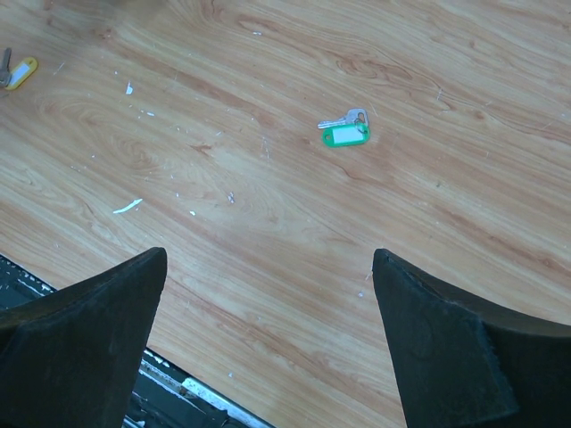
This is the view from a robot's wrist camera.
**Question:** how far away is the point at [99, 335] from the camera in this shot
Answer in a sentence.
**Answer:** The camera is separated from the point at [99, 335] by 9.5 cm.

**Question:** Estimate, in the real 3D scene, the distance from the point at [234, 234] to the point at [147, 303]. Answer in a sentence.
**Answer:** As the crow flies, the point at [234, 234] to the point at [147, 303] is 22.7 cm.

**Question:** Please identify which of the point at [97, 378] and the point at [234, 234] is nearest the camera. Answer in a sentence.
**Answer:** Of the two, the point at [97, 378] and the point at [234, 234], the one nearest the camera is the point at [97, 378].

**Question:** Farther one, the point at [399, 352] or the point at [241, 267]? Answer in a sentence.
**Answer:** Out of the point at [399, 352] and the point at [241, 267], the one further from the camera is the point at [241, 267].

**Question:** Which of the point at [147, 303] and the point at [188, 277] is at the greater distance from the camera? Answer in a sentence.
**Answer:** In terms of distance to the camera, between the point at [147, 303] and the point at [188, 277] the larger belongs to the point at [188, 277].

